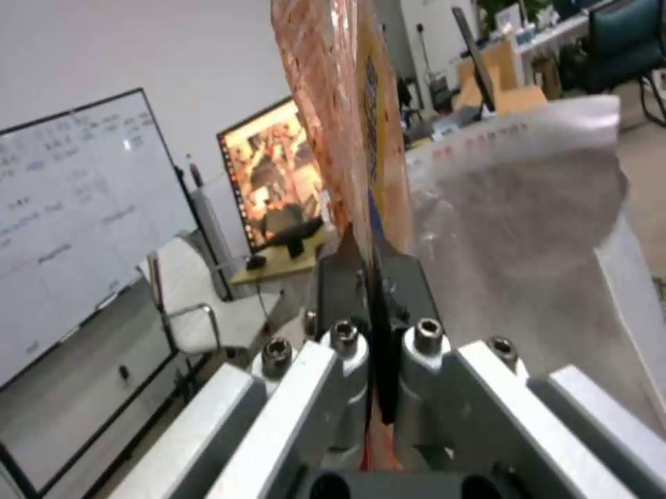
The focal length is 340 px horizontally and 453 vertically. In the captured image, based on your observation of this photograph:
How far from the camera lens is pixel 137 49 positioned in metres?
2.767

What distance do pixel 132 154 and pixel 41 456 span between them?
5.331 ft

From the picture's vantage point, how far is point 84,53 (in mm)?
2438

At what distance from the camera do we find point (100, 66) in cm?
252.1

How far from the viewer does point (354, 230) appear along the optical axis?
129 mm

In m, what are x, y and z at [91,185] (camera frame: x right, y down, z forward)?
(-1.672, -0.341, 2.304)

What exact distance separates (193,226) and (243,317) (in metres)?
1.178

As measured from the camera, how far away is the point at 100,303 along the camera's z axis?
2.240m

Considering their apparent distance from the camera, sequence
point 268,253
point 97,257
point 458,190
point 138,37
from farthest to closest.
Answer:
point 138,37
point 97,257
point 268,253
point 458,190

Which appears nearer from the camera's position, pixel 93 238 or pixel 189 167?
pixel 93 238

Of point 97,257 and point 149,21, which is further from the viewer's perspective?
point 149,21

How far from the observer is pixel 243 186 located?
4.209ft

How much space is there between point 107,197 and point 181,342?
1084 mm

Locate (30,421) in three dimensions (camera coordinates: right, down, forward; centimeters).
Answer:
(-184.4, 78.2, 202.9)

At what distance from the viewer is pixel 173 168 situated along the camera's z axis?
2875 mm

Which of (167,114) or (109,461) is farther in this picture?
(167,114)

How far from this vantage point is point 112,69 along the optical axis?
101.68 inches

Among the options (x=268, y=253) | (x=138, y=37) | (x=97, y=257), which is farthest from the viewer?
(x=138, y=37)

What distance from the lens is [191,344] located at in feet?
6.437

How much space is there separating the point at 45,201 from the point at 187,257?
866 millimetres

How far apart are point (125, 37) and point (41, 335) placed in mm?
1832

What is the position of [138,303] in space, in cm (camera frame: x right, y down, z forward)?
(-154.0, 31.2, 264.9)

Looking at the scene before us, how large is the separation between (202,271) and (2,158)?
1210mm
